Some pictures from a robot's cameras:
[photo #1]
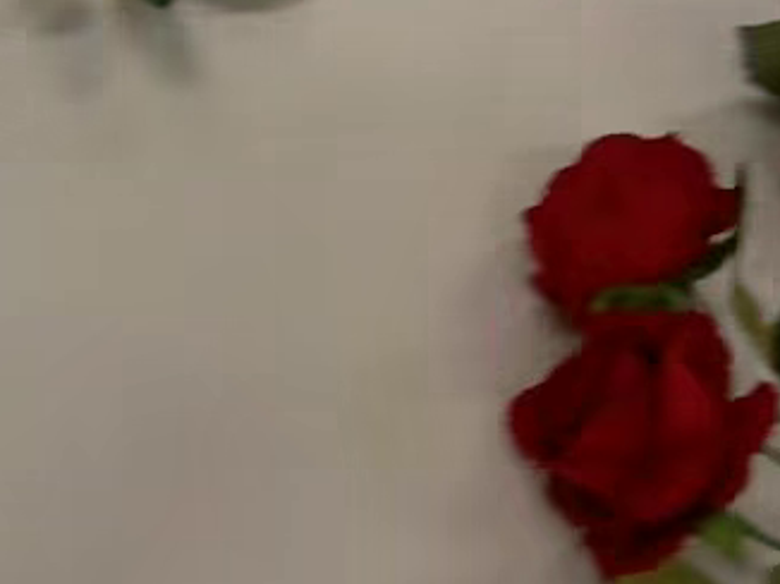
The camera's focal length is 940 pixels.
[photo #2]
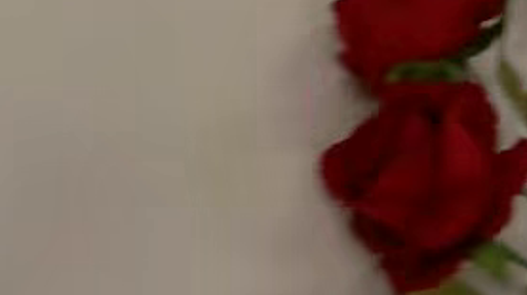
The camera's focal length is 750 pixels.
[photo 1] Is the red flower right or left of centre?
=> right
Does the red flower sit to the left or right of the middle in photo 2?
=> right
